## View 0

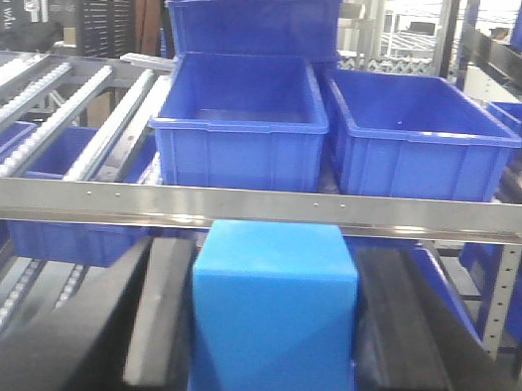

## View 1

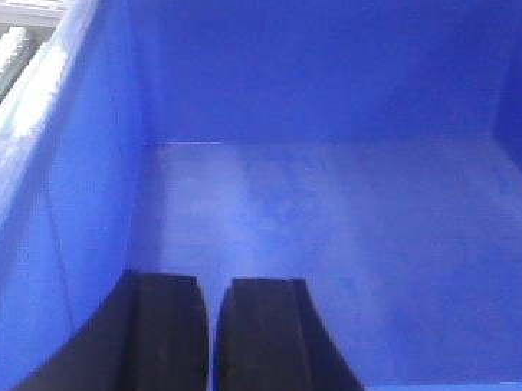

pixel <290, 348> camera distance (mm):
95
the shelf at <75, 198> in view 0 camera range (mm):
875
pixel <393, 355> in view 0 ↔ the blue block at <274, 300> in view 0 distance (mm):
26
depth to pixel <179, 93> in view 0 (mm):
1201
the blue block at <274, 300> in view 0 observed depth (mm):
97
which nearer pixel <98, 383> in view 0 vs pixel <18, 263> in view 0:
pixel <98, 383> in view 0
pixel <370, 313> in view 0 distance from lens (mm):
89
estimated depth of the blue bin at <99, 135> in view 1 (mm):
398
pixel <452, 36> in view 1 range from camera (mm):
586
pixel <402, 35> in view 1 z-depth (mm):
581
